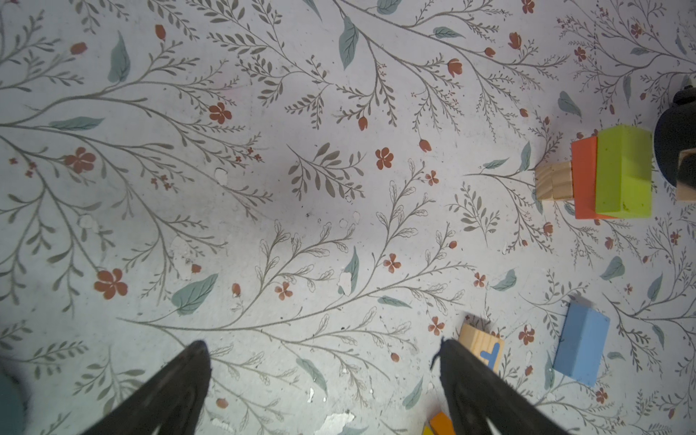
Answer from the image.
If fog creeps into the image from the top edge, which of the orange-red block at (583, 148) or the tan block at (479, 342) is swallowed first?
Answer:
the orange-red block
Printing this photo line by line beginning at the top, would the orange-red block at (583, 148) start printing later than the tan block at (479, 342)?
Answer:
no
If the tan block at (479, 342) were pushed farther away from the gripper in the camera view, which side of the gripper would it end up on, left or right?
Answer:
right
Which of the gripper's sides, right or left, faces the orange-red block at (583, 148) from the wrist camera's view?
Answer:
right
